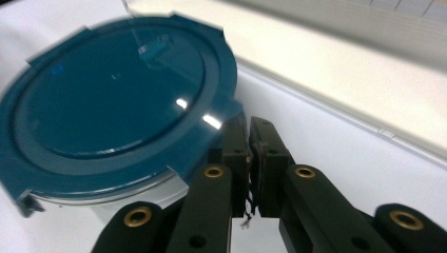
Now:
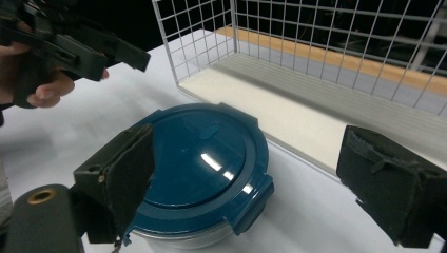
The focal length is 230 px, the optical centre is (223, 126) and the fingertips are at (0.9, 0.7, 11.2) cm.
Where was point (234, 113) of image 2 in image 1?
[191, 25]
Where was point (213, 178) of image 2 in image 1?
[155, 112]
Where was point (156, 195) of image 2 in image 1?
[68, 141]
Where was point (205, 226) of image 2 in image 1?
[139, 180]
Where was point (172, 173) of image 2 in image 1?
[96, 109]
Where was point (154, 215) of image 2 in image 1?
[66, 170]
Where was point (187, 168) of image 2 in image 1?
[117, 101]
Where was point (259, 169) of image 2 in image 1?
[224, 94]
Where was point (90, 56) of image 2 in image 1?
out of view
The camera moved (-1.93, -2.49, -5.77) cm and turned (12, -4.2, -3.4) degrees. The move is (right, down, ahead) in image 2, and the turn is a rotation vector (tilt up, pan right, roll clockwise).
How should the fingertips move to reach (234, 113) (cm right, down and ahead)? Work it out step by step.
Same point in image 1: (191, 25)
Lens distortion: small
With the camera's turn undone = (191, 25) rotated by (-12, 4.2, 3.4) degrees = (214, 78)
Disparity in y = 78 - 113 = -35 px
Pixels from centre = 78 - 126 = -48 px
Depth = (focal length × move down - pixels from centre × move ahead) / disparity = (230 × (-2.49) - (-48) × (-5.77)) / (-35) = (-572.7 - 276.96) / (-35) = -849.66 / (-35) = 24.3 cm
Right of the camera = (x - centre x) × depth / focal length = (234 - 223) × 24.3 / 230 = 1.2 cm
Down from the camera = (y - centre y) × depth / focal length = (113 - 126) × 24.3 / 230 = -1.4 cm
From the fingertips = (right, down, depth) - fingertips = (1.2, -1.4, 24.3) - (0.9, 0.7, 11.2) = (0.3, -2.1, 13.1) cm
Between the fingers? no
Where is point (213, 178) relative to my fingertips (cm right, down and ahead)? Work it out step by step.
Same point in image 1: (155, 112)
Lens distortion: small
With the camera's turn undone = (155, 112) rotated by (-12, 4.2, 3.4) degrees = (172, 157)
Disparity in x = 172 - 213 = -41 px
Pixels from centre = 172 - 223 = -51 px
Depth = (focal length × move right - pixels from centre × move ahead) / disparity = (230 × (-1.93) - (-51) × (-5.77)) / (-41) = (-443.9 - 294.27) / (-41) = -738.17 / (-41) = 18.0 cm
Right of the camera = (x - centre x) × depth / focal length = (213 - 223) × 18.0 / 230 = -0.8 cm
Down from the camera = (y - centre y) × depth / focal length = (178 - 126) × 18.0 / 230 = 4.1 cm
From the fingertips = (right, down, depth) - fingertips = (-0.8, 4.1, 18.0) - (0.9, 0.7, 11.2) = (-1.7, 3.4, 6.8) cm
Between the fingers? no
